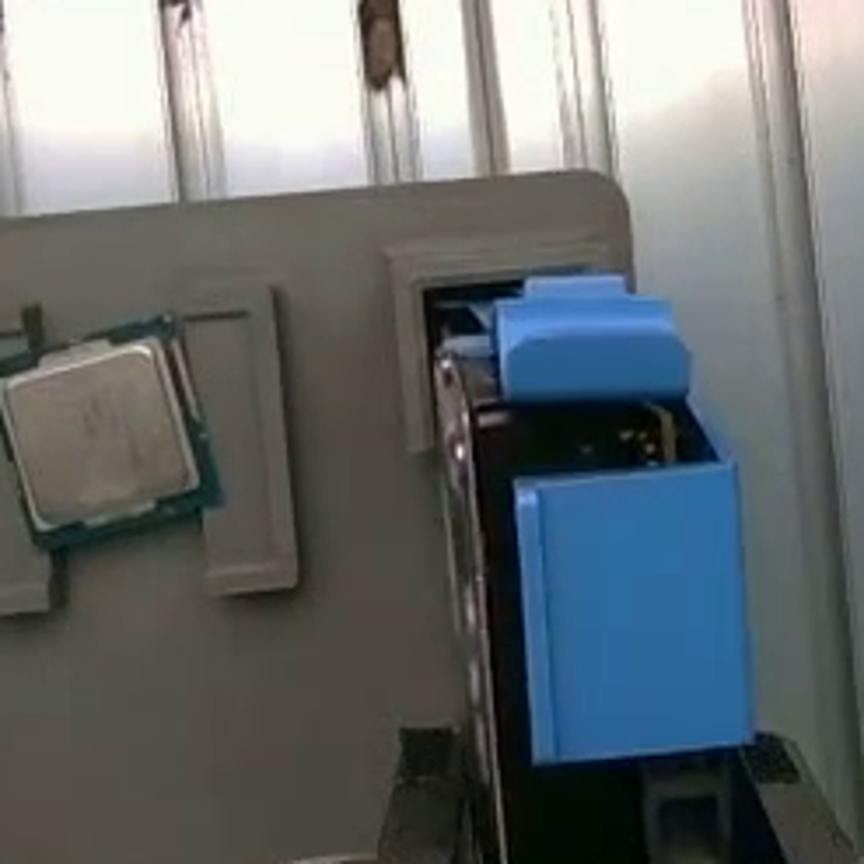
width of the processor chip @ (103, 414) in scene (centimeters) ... 3.6
